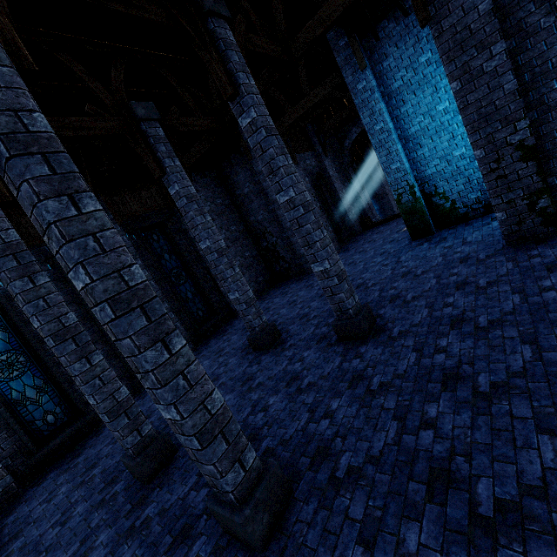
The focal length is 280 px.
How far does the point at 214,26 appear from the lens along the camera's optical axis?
4988 mm

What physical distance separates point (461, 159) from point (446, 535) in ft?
34.0

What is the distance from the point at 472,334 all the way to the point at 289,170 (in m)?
4.39

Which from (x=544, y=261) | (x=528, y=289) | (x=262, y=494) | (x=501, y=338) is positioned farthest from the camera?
(x=544, y=261)

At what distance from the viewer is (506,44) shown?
5.73 metres

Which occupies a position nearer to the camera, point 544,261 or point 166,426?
point 544,261

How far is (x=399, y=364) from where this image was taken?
477 cm

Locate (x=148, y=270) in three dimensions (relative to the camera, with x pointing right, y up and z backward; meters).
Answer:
(-5.23, 0.33, -11.20)

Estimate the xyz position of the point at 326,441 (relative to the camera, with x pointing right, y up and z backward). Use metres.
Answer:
(0.69, -2.34, -4.00)

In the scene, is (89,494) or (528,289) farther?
(89,494)

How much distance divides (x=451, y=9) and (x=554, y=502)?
8.06m

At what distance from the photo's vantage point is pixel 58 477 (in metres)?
7.02

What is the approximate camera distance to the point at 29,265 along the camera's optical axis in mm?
4652

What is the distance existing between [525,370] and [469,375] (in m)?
0.61

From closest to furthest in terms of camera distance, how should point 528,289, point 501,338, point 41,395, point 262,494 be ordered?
point 262,494 < point 501,338 < point 528,289 < point 41,395

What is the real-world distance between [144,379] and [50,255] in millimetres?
8568

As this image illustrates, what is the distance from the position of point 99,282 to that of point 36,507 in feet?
23.7

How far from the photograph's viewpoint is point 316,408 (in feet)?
15.6

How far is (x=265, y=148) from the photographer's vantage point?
5438mm

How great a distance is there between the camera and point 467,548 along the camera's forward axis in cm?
230

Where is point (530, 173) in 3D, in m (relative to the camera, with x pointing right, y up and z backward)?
(5.42, 2.26, -6.00)

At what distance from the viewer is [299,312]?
9.64 meters

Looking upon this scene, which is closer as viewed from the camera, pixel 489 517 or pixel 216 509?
pixel 489 517
